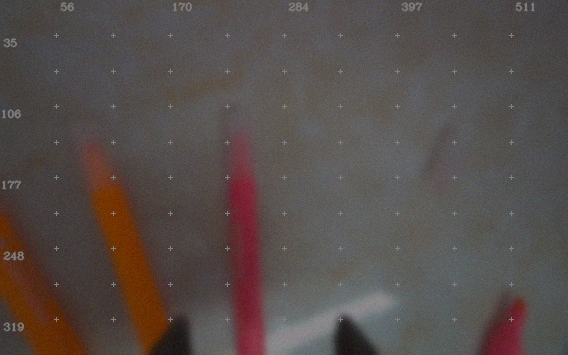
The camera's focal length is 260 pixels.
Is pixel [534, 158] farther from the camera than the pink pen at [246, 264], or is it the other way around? pixel [534, 158]
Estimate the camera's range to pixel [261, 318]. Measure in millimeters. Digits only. 139
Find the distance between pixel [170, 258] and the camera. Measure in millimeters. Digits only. 138
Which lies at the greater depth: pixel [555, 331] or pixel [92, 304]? pixel [555, 331]
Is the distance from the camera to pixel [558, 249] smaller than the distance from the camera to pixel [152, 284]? No
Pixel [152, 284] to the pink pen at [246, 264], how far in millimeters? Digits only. 51
